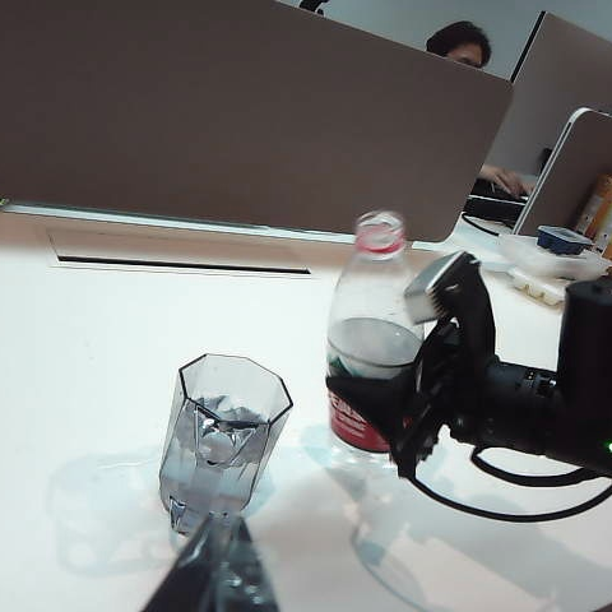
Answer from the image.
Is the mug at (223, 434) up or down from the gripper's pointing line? Down
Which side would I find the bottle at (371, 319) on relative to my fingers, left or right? Right
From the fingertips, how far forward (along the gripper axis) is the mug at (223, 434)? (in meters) ~0.214 m
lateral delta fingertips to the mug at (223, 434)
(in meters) Left: 0.029 m
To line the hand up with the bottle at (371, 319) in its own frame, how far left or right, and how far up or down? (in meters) Right: 0.072 m, down: 0.130 m
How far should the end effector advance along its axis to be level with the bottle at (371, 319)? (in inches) ~11.7 in
